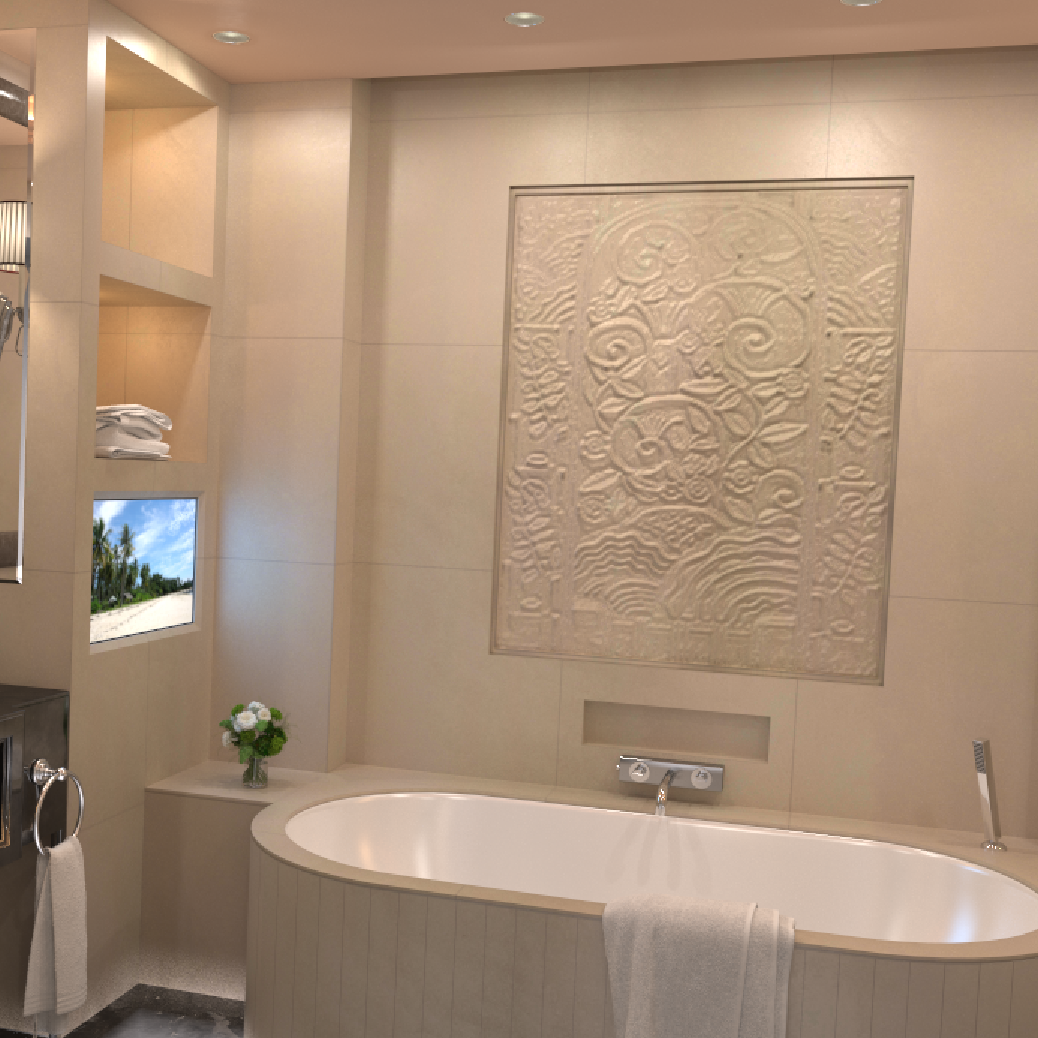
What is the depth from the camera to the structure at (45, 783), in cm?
305.0
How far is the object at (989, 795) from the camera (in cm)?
327.4
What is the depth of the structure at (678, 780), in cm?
354.7
